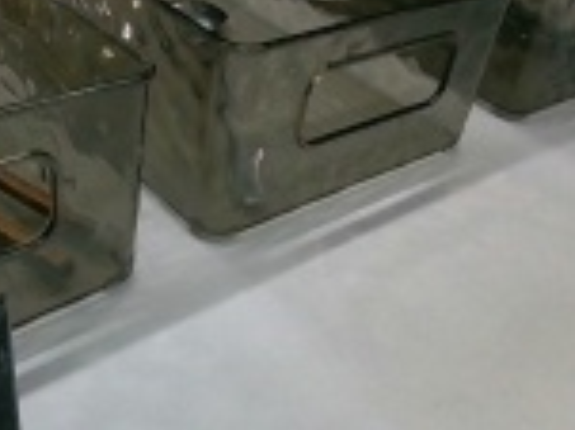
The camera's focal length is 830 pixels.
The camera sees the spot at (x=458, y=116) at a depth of 0.37 metres.
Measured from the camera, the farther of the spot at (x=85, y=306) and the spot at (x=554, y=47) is the spot at (x=554, y=47).
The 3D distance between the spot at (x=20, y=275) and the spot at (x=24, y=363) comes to 0.03 metres.
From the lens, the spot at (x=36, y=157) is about 0.22 metres away.
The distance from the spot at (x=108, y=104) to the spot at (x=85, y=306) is 0.07 metres.
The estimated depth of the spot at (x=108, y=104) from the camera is 0.22 metres.
